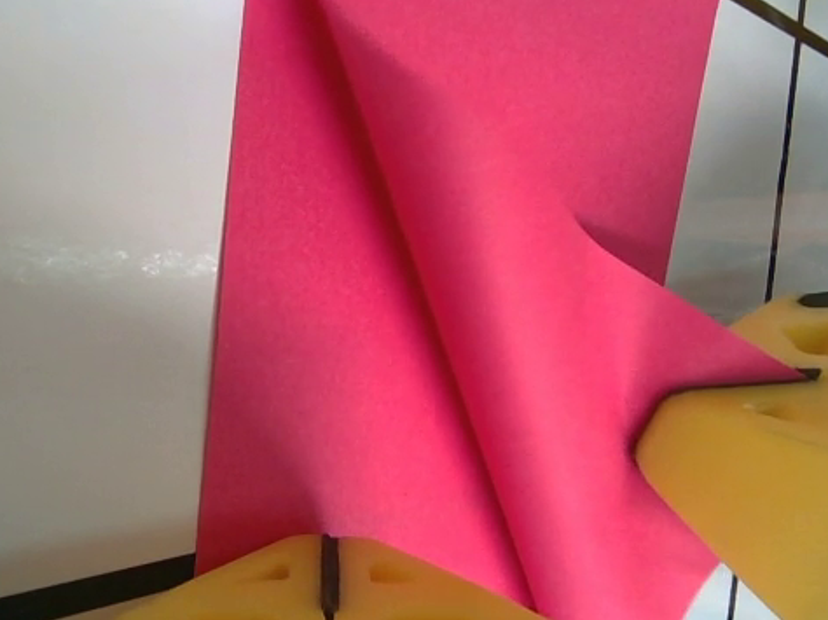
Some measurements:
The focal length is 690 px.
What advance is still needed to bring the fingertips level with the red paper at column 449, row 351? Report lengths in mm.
around 20 mm
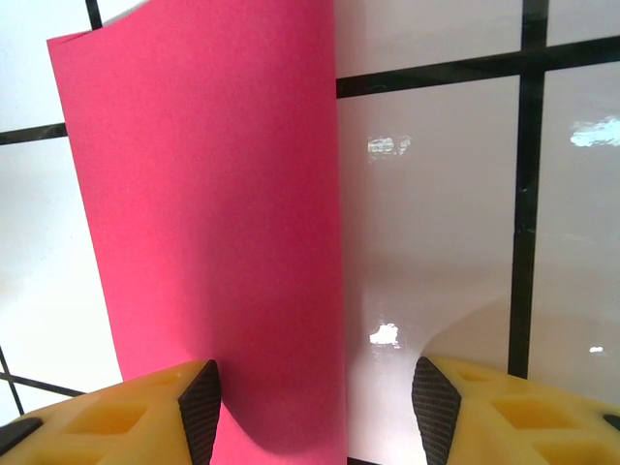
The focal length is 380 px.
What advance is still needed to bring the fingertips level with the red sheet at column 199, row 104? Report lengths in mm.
around 22 mm
